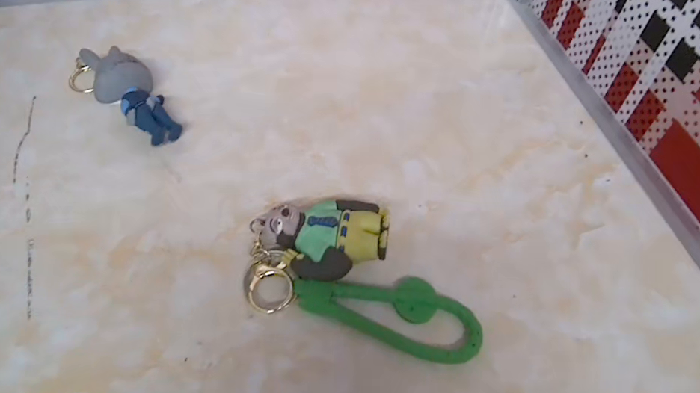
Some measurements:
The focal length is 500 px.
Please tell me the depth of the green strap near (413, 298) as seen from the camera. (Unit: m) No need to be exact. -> 0.25 m.
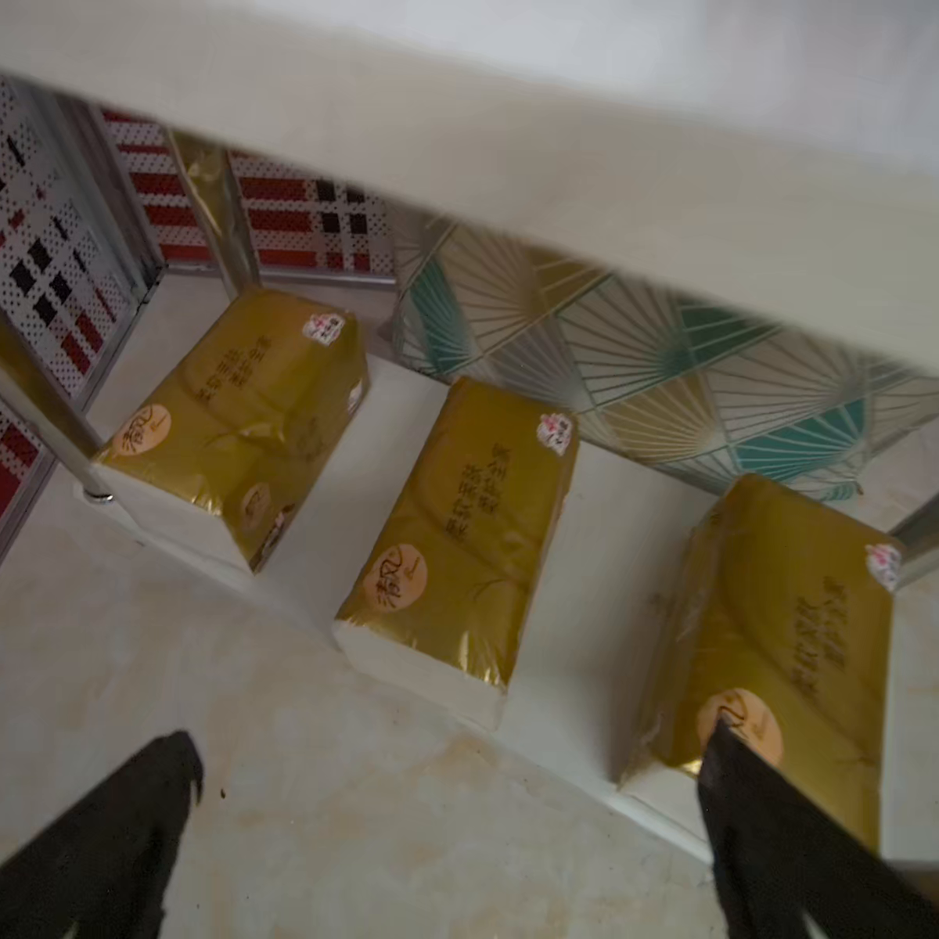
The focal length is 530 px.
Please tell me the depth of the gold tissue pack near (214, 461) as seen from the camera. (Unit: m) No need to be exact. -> 0.28 m.
